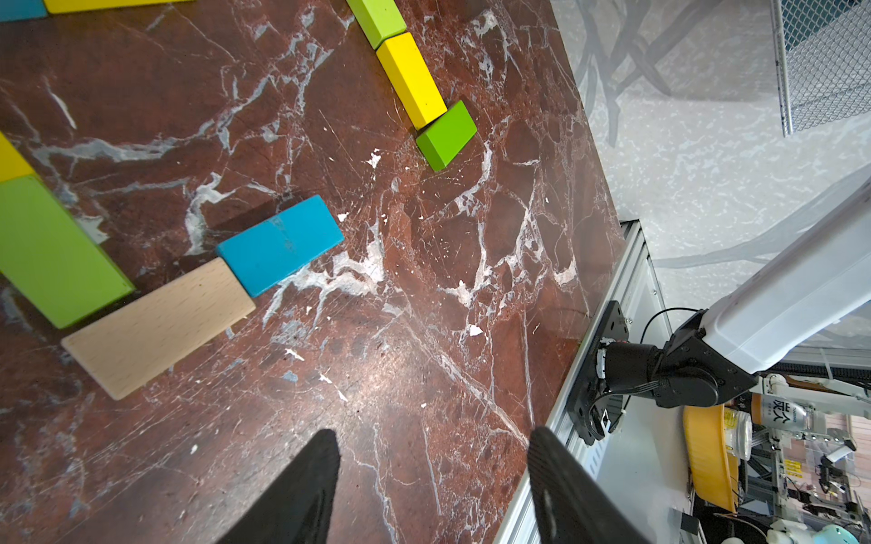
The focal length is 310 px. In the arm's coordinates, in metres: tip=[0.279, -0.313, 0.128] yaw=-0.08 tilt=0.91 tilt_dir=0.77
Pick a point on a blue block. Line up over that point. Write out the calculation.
Blue block: pixel (267, 252)
Spot straight below the gripper: (308, 387)
Error right in the image ~ -0.031 m
Error up in the image ~ 0.070 m
Image right, in the arm's axes = (cos(yaw), sin(yaw)) = (cos(-0.08), sin(-0.08)) = (0.997, -0.080)
Image up, in the arm's axes = (-sin(yaw), cos(yaw)) = (0.080, 0.997)
Move = error right * image right + error up * image up = -0.031 * (0.997, -0.080) + 0.070 * (0.080, 0.997) = (-0.025, 0.072) m
Target = tip + move = (0.279, -0.313) + (-0.025, 0.072) = (0.254, -0.241) m
Length of the move = sqrt((-0.025)**2 + 0.072**2) = 0.076 m
Already lined up (within 0.02 m)? 0.076 >= 0.02, so no
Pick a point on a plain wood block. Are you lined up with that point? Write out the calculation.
Plain wood block: pixel (125, 348)
Spot straight below the gripper: (308, 387)
Error right in the image ~ -0.079 m
Error up in the image ~ 0.026 m
Image right, in the arm's axes = (cos(yaw), sin(yaw)) = (cos(-0.08), sin(-0.08)) = (0.997, -0.080)
Image up, in the arm's axes = (-sin(yaw), cos(yaw)) = (0.080, 0.997)
Move = error right * image right + error up * image up = -0.079 * (0.997, -0.080) + 0.026 * (0.080, 0.997) = (-0.077, 0.032) m
Target = tip + move = (0.279, -0.313) + (-0.077, 0.032) = (0.202, -0.281) m
Length of the move = sqrt((-0.077)**2 + 0.032**2) = 0.083 m
Lined up (within 0.02 m)? 0.083 >= 0.02, so no
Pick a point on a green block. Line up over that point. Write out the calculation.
Green block: pixel (442, 140)
Spot straight below the gripper: (308, 387)
Error right in the image ~ 0.090 m
Error up in the image ~ 0.175 m
Image right, in the arm's axes = (cos(yaw), sin(yaw)) = (cos(-0.08), sin(-0.08)) = (0.997, -0.080)
Image up, in the arm's axes = (-sin(yaw), cos(yaw)) = (0.080, 0.997)
Move = error right * image right + error up * image up = 0.090 * (0.997, -0.080) + 0.175 * (0.080, 0.997) = (0.104, 0.167) m
Target = tip + move = (0.279, -0.313) + (0.104, 0.167) = (0.383, -0.146) m
Length of the move = sqrt(0.104**2 + 0.167**2) = 0.197 m
Already lined up (within 0.02 m)? 0.197 >= 0.02, so no
